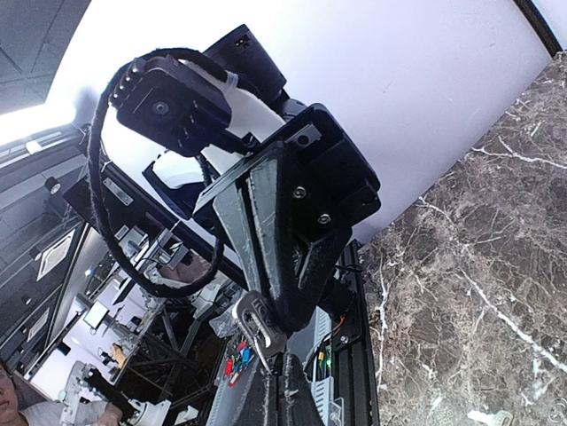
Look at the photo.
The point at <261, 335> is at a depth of 105 millimetres.
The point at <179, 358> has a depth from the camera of 3112 millimetres.
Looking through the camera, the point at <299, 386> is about 72 millimetres away.
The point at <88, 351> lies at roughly 2778 millimetres from the camera.
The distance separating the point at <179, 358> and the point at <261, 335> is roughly 3589 millimetres.
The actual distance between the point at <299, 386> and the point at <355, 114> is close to 621 millimetres.
